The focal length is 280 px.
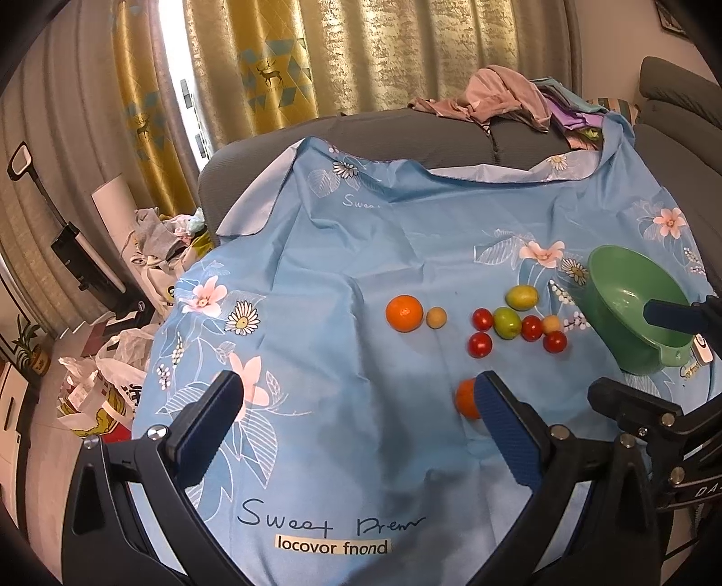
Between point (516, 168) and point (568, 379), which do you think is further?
point (516, 168)

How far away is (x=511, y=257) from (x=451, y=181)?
298 millimetres

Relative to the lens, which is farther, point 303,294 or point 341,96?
point 341,96

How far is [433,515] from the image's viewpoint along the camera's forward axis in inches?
6.39

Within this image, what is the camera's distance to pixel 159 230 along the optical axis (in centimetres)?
54.2

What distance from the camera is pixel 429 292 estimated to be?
38.3 centimetres

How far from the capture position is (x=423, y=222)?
0.518m

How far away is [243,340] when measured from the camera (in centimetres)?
34.2

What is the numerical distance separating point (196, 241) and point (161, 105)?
614 millimetres

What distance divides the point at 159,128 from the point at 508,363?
1.223m

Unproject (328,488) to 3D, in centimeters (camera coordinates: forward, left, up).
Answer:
(20.6, 3.0, -17.6)

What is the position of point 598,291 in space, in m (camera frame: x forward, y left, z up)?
(0.241, -0.283, 0.004)

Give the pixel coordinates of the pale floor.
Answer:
(45, 428)

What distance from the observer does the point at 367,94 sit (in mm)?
838

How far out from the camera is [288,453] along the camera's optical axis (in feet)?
0.772

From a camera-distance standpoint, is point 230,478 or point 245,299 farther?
point 245,299

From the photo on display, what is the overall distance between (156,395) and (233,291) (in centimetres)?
20.2

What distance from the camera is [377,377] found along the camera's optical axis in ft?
0.932
